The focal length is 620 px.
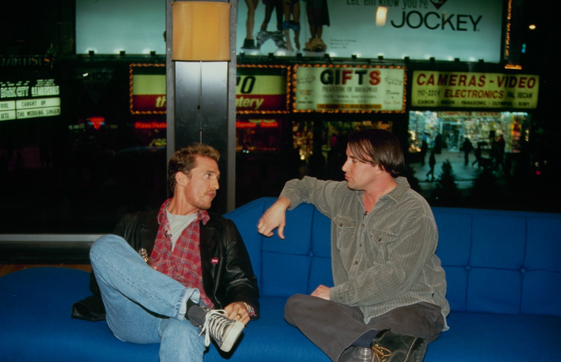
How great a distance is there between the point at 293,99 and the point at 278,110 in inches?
6.1

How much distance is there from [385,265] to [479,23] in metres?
3.24

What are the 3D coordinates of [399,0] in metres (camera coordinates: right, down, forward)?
(0.94, -1.42, 4.89)

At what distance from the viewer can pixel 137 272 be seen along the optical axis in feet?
7.42

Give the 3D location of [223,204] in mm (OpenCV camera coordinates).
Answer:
(-437, 183, 4733)

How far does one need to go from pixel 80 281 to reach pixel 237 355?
996 mm

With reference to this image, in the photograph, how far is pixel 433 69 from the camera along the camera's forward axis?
507 centimetres

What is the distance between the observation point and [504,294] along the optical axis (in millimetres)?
2768

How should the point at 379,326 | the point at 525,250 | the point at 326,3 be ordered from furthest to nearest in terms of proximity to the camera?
the point at 326,3
the point at 525,250
the point at 379,326

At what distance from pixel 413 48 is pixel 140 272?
3445 mm

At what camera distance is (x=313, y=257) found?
2886mm

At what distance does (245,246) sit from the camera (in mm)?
2847

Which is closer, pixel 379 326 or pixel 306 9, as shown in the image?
pixel 379 326

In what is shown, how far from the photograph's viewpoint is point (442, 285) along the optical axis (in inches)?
100

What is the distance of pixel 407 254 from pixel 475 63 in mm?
3124

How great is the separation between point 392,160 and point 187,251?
950 mm

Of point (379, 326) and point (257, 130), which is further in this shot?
point (257, 130)

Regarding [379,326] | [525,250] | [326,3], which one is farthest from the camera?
[326,3]

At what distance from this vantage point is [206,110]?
461cm

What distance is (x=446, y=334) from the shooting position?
2508mm

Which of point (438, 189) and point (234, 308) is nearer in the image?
point (234, 308)

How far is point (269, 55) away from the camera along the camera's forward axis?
4917 mm

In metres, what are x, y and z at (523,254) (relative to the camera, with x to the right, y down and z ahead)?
(1.08, 0.33, 2.77)
